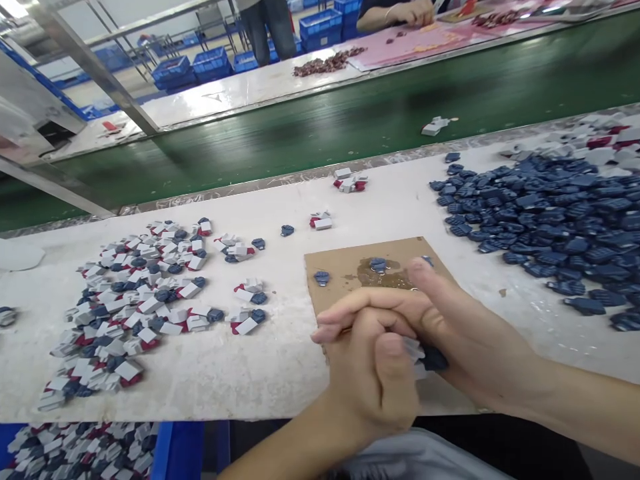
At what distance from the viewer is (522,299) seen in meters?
0.261

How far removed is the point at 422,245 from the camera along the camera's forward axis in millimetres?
297

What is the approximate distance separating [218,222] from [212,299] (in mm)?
172

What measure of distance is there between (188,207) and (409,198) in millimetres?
382

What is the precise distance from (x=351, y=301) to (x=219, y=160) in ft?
2.124

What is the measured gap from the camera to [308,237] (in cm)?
31.6

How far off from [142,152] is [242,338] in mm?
779

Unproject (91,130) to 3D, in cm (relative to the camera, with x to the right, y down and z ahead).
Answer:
(-90.2, -58.5, 68.2)

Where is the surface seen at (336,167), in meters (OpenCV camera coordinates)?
(0.026, -0.175, 0.399)

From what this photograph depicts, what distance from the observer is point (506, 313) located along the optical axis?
0.254 m

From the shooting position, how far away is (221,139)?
22.50 inches

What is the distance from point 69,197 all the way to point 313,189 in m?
0.436

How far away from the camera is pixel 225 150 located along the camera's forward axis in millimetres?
576

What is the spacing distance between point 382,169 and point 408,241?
0.596 ft

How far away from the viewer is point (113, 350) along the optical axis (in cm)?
21.0

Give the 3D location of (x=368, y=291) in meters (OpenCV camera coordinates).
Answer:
(0.031, 0.047, 0.152)

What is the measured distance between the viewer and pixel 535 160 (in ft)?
1.188

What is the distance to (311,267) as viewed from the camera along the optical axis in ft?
0.931
